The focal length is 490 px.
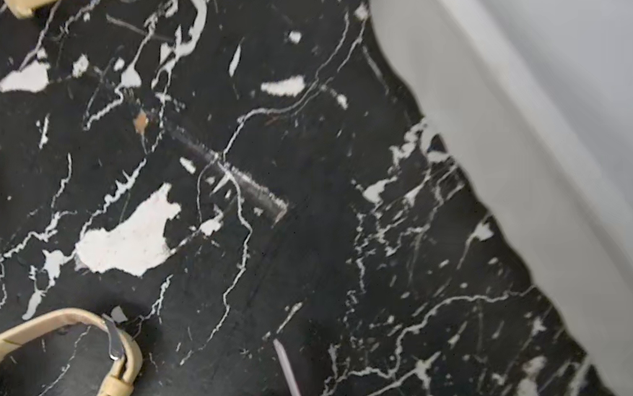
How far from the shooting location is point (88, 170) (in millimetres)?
173

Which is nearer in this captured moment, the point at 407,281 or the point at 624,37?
the point at 407,281

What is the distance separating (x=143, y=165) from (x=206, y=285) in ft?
0.16

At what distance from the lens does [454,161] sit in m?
0.18

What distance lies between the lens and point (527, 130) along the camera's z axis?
11.6cm

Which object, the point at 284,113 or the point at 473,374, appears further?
the point at 284,113

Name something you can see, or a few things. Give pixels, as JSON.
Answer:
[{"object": "white storage box", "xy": [537, 170]}]

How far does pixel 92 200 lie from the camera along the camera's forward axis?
170 mm

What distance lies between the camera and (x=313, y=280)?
16.6 centimetres

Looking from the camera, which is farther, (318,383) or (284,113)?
(284,113)

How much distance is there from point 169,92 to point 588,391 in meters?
0.17

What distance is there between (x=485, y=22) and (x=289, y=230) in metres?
0.08

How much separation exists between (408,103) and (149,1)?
10.3 cm

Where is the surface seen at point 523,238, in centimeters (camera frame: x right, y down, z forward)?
(6.0, 1.3, 15.6)

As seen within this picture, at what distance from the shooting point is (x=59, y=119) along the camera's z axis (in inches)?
7.01

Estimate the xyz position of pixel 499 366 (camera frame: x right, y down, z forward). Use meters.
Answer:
(0.058, 0.051, 0.161)

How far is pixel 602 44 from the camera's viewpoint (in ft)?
0.62

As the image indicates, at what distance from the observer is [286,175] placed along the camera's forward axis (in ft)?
0.57
